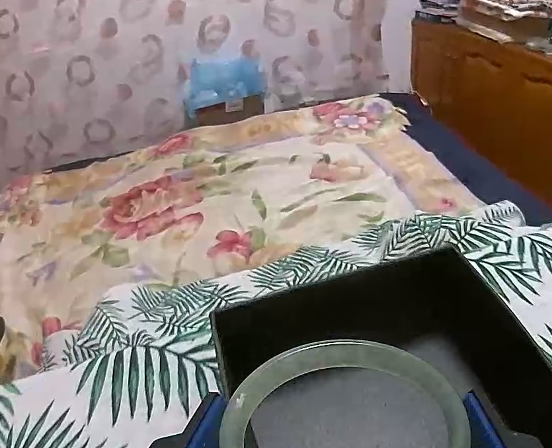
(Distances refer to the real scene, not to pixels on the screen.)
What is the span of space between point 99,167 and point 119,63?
75.7 cm

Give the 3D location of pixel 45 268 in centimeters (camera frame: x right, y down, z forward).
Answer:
(-53.6, 7.8, 82.8)

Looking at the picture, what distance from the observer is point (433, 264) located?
19.5cm

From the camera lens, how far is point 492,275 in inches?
9.86

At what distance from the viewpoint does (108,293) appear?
60.8cm

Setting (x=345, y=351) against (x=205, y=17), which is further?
(x=205, y=17)

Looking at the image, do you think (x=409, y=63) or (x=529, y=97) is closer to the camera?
(x=529, y=97)

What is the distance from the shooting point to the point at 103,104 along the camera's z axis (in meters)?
1.759

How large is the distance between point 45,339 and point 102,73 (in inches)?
56.78

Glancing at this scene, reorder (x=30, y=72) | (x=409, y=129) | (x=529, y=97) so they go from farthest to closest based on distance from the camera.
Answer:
(x=30, y=72), (x=529, y=97), (x=409, y=129)

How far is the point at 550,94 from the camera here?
115.1 centimetres

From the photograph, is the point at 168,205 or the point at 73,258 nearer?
the point at 73,258

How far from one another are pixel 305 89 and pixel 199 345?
1881 millimetres

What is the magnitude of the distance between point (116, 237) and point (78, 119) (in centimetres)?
118.3

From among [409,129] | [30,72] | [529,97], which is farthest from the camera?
[30,72]

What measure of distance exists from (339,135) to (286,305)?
103.8 centimetres

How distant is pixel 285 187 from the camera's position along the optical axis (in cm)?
95.2

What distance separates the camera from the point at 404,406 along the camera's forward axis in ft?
0.593

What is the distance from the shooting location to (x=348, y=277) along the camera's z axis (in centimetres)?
18.8

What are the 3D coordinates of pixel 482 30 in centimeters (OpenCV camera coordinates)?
(81.6, -86.2, 142.6)

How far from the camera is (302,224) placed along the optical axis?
32.17 inches

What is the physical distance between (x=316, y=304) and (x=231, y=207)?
738 mm

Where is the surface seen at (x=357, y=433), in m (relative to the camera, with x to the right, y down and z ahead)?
(0.037, 0.100, 0.173)
